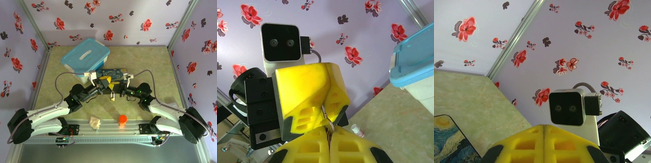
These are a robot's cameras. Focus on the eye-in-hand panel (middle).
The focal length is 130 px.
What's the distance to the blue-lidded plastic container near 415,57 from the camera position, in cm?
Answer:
About 29.8 cm
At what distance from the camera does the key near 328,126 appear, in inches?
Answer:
About 3.4 in
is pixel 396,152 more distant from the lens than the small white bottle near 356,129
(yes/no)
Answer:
No
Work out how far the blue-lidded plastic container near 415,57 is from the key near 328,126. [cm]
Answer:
About 30.4 cm
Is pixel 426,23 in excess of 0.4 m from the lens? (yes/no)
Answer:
Yes
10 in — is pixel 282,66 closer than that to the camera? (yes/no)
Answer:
Yes
